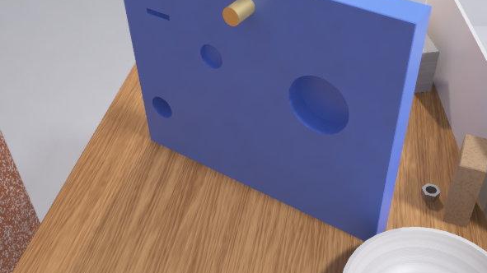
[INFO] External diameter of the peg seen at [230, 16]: 12 mm
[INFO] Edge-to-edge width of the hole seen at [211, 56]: 19 mm
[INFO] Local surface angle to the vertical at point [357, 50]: 0 deg
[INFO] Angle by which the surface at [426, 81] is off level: 90 deg
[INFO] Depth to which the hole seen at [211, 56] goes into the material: 5 mm
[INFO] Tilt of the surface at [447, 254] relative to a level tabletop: 49 deg
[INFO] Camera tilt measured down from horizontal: 41 deg
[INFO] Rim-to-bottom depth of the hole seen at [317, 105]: 15 mm
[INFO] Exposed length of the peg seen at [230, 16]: 17 mm
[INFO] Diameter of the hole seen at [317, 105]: 45 mm
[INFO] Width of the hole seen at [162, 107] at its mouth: 21 mm
